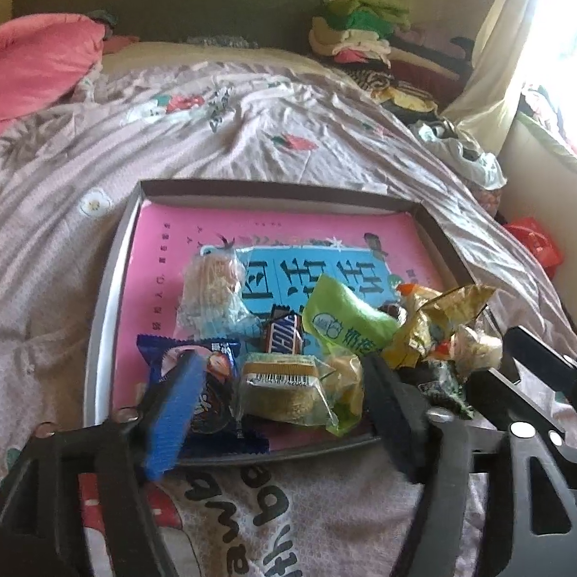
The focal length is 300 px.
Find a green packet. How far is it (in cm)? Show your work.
Location: (345, 328)
Opposite edges: (326, 351), (361, 300)
Span in pixels = sqrt((361 - 326)**2 + (351 - 300)**2) = 62 px
True span ~ 3.9 cm
Distance = focal length * true span / span in pixels = 300 * 3.9 / 62 = 18.9 cm
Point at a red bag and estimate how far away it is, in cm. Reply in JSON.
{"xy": [535, 241], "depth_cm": 105.1}
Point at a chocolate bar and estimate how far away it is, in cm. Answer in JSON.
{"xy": [285, 336], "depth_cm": 18.1}
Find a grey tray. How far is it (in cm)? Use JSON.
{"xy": [106, 313], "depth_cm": 16.6}
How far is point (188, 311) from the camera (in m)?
0.18
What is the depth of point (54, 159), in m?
0.27
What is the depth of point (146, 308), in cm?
19.2
